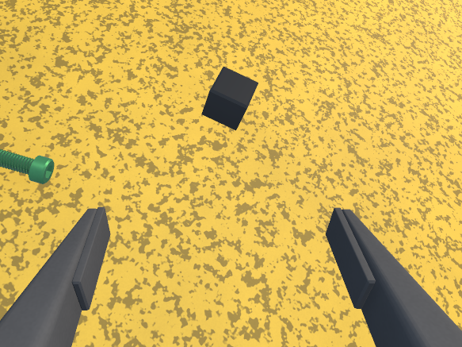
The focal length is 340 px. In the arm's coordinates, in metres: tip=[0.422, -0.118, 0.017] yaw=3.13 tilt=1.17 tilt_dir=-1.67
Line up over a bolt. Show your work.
Bolt: at (20, 163)
Going straight down, the gripper lands at: (188, 263)
Offset right in the picture ≈ -0.080 m
Offset up in the picture ≈ 0.039 m
Picture right, in the arm's axes = (cos(yaw), sin(yaw)) = (cos(3.13), sin(3.13)) = (-1.000, 0.012)
Picture up, in the arm's axes = (-sin(yaw), cos(yaw)) = (-0.012, -1.000)
Move = offset right * picture right + offset up * picture up = -0.080 * (-1.000, 0.012) + 0.039 * (-0.012, -1.000) = (0.080, -0.040) m
New position = tip + move = (0.422, -0.118) + (0.080, -0.040) = (0.502, -0.158) m
Length of the move = sqrt(0.080^2 + (-0.040)^2) = 0.089 m
Already lined up (within 0.02 m)? 0.089 >= 0.02, so no
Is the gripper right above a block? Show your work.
Block: at (229, 98)
Going straight down, the gripper lands at: (188, 263)
Offset right in the picture ≈ 0.017 m
Offset up in the picture ≈ 0.085 m
Picture right, in the arm's axes = (cos(yaw), sin(yaw)) = (cos(3.13), sin(3.13)) = (-1.000, 0.012)
Picture up, in the arm's axes = (-sin(yaw), cos(yaw)) = (-0.012, -1.000)
Move = offset right * picture right + offset up * picture up = 0.017 * (-1.000, 0.012) + 0.085 * (-0.012, -1.000) = (-0.018, -0.085) m
New position = tip + move = (0.422, -0.118) + (-0.018, -0.085) = (0.404, -0.203) m
Length of the move = sqrt((-0.018)^2 + (-0.085)^2) = 0.087 m
Lined up (within 0.02 m)? 0.087 >= 0.02, so no
